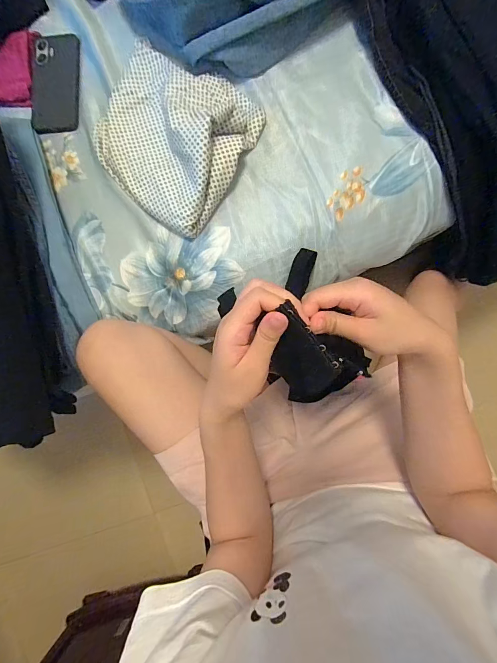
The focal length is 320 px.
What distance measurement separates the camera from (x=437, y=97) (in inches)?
16.61

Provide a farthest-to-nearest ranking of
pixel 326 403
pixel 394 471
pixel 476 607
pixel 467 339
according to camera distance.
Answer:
1. pixel 467 339
2. pixel 326 403
3. pixel 394 471
4. pixel 476 607

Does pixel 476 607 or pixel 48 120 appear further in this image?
pixel 48 120

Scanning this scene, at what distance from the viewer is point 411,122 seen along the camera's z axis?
45.4 cm

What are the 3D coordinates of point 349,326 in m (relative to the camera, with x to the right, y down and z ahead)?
(0.084, -0.004, 0.265)

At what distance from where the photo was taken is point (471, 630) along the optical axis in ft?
0.66

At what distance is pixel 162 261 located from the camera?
50.2cm

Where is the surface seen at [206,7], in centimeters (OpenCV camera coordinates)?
(-5.7, -44.4, 43.7)

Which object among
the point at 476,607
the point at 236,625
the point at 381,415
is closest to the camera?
the point at 476,607

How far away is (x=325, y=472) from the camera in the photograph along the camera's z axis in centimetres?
41.6

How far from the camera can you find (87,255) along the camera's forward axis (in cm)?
51.4

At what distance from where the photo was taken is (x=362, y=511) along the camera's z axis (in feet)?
1.19

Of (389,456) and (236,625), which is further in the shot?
(389,456)

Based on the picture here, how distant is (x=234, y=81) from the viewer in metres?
0.51

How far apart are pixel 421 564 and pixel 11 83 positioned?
2.807ft

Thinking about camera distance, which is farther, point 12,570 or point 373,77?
point 12,570

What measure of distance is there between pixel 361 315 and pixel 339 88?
0.41 metres

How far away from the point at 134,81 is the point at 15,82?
0.727 ft

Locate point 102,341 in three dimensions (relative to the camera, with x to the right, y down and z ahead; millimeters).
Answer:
(-192, 13, 419)

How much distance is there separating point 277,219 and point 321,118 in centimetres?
16.3

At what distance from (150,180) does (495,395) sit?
42.71 inches

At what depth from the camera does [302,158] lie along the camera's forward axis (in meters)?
0.48

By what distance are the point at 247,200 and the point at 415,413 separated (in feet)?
1.21
